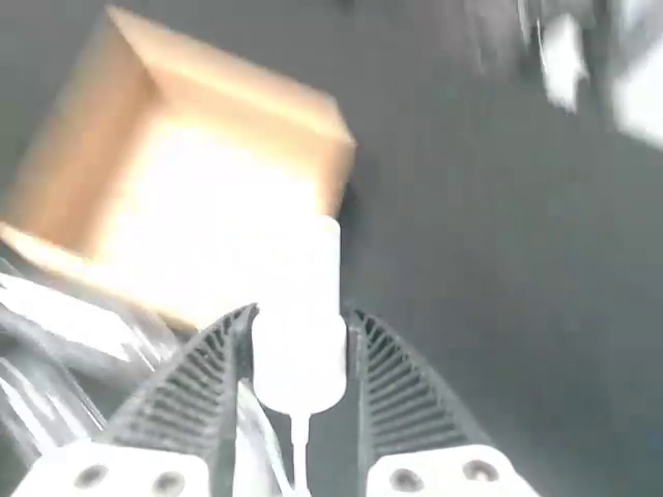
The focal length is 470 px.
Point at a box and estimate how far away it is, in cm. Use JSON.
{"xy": [185, 207], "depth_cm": 32.6}
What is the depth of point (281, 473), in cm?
26.5
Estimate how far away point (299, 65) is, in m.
0.379
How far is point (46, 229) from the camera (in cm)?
27.3
